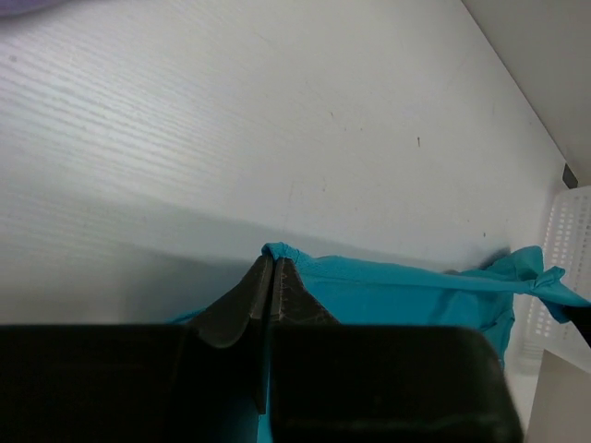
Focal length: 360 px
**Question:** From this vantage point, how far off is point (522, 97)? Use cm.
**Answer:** 51.0

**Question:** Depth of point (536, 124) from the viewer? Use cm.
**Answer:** 55.5

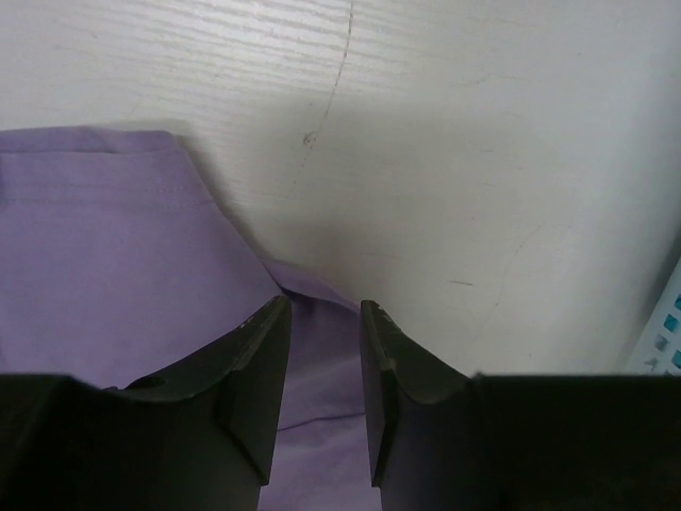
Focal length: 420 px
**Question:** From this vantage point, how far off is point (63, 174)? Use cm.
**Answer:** 16.5

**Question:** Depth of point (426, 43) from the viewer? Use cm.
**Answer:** 15.9

